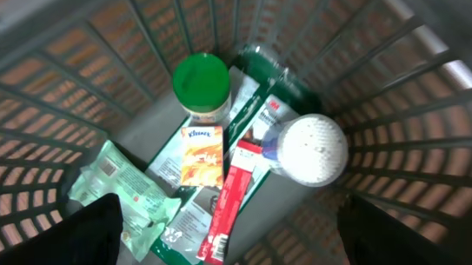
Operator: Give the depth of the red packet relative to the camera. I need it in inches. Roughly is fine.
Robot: 15 inches
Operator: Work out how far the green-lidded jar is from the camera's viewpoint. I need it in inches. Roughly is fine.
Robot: 13 inches
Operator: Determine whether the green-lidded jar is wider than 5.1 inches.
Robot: no
